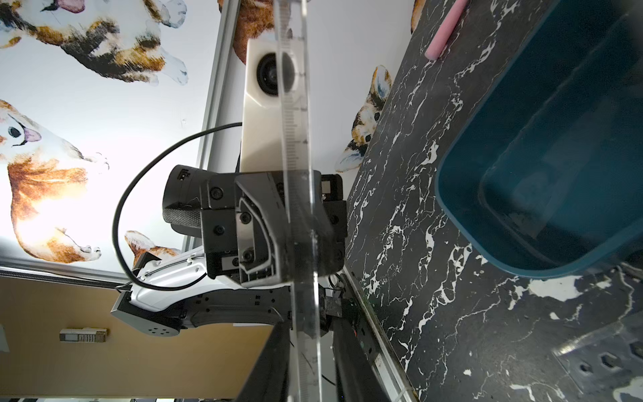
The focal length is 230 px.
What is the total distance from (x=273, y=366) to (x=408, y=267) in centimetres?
36.9

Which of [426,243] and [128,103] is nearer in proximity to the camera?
[426,243]

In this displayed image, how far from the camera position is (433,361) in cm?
30.9

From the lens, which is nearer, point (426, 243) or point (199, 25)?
point (426, 243)

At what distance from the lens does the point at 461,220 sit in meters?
0.252

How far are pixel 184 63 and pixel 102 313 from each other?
93.5 centimetres

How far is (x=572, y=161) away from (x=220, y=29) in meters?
0.645

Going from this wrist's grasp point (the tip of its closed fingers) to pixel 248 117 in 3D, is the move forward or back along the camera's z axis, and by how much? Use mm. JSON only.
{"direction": "forward", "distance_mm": 58}

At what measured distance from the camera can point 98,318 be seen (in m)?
0.880

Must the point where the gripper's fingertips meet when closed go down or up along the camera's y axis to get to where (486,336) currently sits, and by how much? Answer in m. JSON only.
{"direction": "down", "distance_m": 0.091}

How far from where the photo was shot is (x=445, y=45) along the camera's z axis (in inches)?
16.62

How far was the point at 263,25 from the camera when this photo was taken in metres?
0.537

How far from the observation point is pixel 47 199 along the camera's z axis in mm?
603

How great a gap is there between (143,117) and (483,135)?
717 millimetres

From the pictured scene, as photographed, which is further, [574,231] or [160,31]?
[160,31]

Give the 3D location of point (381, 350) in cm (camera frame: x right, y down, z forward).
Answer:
(2.3, 4.5, 7.4)

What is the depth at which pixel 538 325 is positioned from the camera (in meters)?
0.217

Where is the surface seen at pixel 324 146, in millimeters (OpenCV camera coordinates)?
(36, -158, 665)

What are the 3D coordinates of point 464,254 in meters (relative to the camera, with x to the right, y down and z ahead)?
(0.205, 0.063, 0.302)

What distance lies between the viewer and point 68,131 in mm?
560

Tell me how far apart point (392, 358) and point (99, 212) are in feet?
2.657

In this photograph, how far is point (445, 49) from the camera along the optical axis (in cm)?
42.2

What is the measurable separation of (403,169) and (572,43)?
0.262 meters

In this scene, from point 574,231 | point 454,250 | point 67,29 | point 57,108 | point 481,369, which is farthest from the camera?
point 57,108

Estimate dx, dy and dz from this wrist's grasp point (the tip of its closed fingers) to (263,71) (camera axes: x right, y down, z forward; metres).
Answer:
(-0.037, -0.133, 0.055)

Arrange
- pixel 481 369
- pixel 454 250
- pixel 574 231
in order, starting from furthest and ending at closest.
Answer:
1. pixel 454 250
2. pixel 481 369
3. pixel 574 231

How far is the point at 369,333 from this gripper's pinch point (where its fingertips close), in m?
0.394
